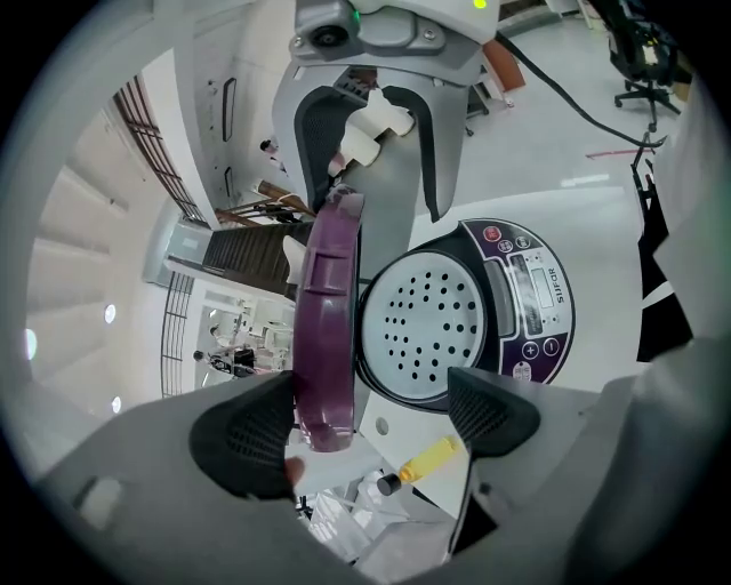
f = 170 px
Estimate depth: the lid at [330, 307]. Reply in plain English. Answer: 9.1 cm.
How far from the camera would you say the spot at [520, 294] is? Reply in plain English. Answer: Maybe 13.3 cm.
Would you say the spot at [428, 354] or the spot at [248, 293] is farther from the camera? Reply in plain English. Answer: Looks like the spot at [248, 293].
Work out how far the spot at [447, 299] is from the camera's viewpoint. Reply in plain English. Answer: Its depth is about 26.2 cm.
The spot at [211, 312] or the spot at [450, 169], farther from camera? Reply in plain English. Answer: The spot at [211, 312].
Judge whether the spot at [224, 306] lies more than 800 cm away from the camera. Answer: no
